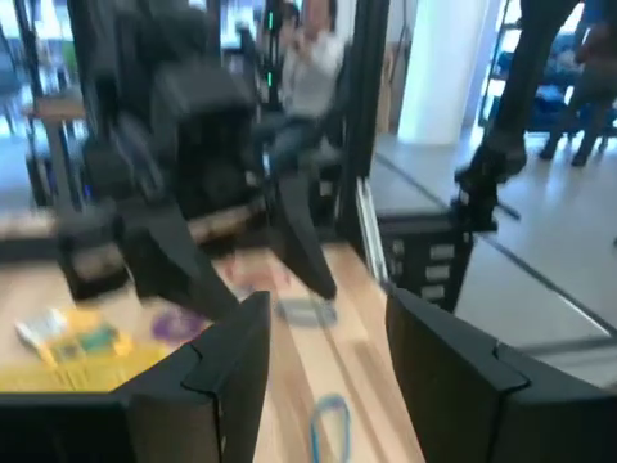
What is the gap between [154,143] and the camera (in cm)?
24.4

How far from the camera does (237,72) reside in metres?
0.236

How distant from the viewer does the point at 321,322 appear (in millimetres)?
501

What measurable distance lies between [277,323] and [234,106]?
32.4 cm

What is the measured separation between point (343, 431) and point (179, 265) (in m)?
0.244

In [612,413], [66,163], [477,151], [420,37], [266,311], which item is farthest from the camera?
[420,37]

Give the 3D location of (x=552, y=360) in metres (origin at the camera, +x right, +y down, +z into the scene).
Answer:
(0.993, 0.528, 1.712)

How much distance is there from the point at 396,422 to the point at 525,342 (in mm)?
1688

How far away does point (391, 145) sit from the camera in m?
4.391

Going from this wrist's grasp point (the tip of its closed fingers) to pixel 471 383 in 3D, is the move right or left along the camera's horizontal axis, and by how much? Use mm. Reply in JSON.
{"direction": "right", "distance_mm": 19}

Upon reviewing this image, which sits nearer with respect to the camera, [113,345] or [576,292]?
[113,345]

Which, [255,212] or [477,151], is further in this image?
[477,151]

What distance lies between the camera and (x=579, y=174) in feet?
13.667

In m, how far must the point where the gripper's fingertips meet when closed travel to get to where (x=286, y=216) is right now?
0.139

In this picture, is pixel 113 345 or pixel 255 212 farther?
pixel 113 345

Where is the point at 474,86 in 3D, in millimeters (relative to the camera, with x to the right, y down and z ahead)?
(1708, -1489, 4329)

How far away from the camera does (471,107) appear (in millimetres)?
4405

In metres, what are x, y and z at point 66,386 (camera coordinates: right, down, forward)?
(-0.205, 0.131, 0.342)

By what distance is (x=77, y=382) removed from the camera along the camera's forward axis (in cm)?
34.6

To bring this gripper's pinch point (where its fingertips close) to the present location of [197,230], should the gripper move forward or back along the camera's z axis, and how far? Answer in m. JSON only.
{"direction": "forward", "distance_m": 0.136}

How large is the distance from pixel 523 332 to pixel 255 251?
5.423 feet

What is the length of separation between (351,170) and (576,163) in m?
4.813

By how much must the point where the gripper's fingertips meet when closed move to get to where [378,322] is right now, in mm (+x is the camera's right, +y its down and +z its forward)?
(78, 90, 398)

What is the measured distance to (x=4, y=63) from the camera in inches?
137.65

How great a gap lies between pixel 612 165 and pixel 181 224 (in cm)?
545.4

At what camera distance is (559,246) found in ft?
8.777

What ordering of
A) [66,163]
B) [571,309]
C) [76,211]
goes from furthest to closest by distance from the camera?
[571,309] → [66,163] → [76,211]
